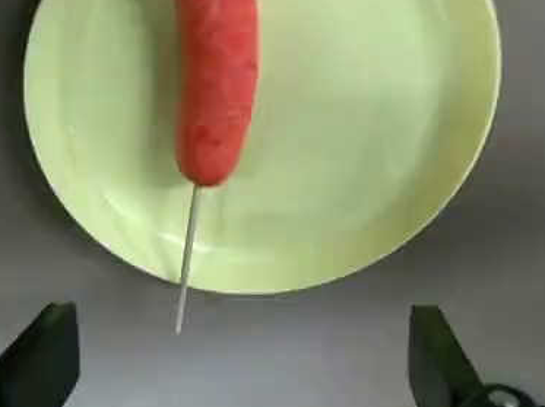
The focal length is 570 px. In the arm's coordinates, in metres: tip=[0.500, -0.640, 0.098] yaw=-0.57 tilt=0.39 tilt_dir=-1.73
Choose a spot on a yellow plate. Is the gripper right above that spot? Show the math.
Yellow plate: pixel (392, 67)
Where the gripper would land: (228, 183)
Offset right in the image ≈ 0.073 m
Offset up in the image ≈ 0.031 m
Image right, in the arm's axes = (cos(yaw), sin(yaw)) = (cos(-0.57), sin(-0.57)) = (0.842, -0.540)
Image up, in the arm's axes = (-sin(yaw), cos(yaw)) = (0.540, 0.842)
Move = offset right × image right + offset up × image up = 0.073 × (0.842, -0.540) + 0.031 × (0.540, 0.842) = (0.078, -0.013) m
Goal = tip + move = (0.500, -0.640) + (0.078, -0.013) = (0.578, -0.653) m
Distance to move = √(0.078² + (-0.013)²) = 0.079 m
Lined up (within 0.02 m)? 0.079 ≥ 0.02, so no
